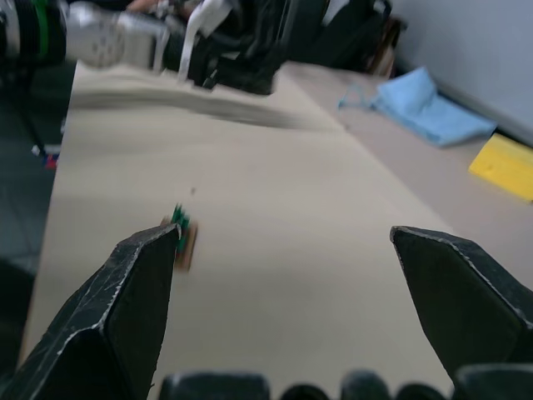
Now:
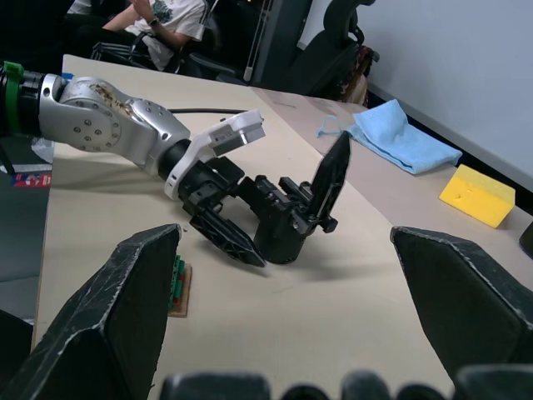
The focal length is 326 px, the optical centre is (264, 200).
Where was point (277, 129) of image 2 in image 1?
[297, 100]
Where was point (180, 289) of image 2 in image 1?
[184, 243]
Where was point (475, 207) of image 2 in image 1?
[507, 180]
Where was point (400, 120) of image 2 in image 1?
[428, 90]
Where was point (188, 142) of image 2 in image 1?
moved
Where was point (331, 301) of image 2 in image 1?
[342, 264]
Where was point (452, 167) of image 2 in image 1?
[484, 140]
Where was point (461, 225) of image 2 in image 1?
[491, 198]
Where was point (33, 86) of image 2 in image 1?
moved
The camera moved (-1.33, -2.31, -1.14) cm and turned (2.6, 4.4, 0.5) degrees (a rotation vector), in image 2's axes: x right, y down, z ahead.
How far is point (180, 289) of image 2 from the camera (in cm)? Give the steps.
Same point in image 1: (184, 243)
Lens distortion: small
With the camera's turn undone = (184, 243) rotated by (-2.6, -4.4, -0.5) degrees = (157, 260)
Parallax in y = 260 - 289 = -29 px
Pixels from centre = 260 - 200 = 60 px
Depth = (focal length * move down - pixels from centre * move ahead) / parallax = (326 * (-2.31) - 60 * (-1.14)) / (-29) = (-753.06 - (-68.4)) / (-29) = -684.66 / (-29) = 23.6 cm
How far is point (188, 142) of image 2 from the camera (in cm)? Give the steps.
Same point in image 1: it moved, so can't triangulate
Depth by eye ~ 31.7 cm
